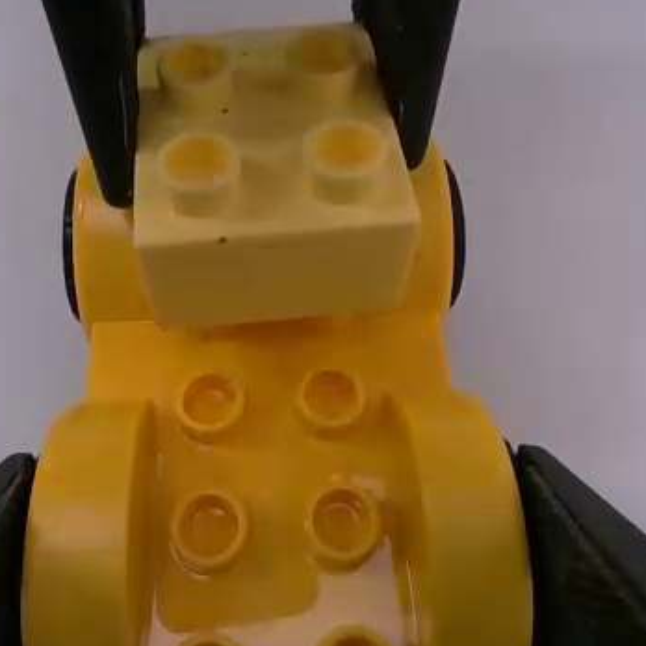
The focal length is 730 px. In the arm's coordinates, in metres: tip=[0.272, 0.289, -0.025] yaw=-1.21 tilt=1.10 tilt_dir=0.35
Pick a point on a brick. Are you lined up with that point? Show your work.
Brick: at (277, 260)
Spot straight below the gripper: (280, 494)
Error right in the picture ≈ -0.001 m
Error up in the picture ≈ 0.018 m
Picture right, in the arm's axes = (cos(yaw), sin(yaw)) = (cos(-1.21), sin(-1.21)) = (0.353, -0.936)
Picture up, in the arm's axes = (-sin(yaw), cos(yaw)) = (0.936, 0.353)
Move = error right * picture right + error up * picture up = -0.001 * (0.353, -0.936) + 0.018 * (0.936, 0.353) = (0.016, 0.007) m
Goal = tip + move = (0.272, 0.289) + (0.016, 0.007) = (0.288, 0.296) m
Length of the move = sqrt(0.016^2 + 0.007^2) = 0.017 m
Lined up (within 0.02 m)? 0.017 < 0.02, so yes
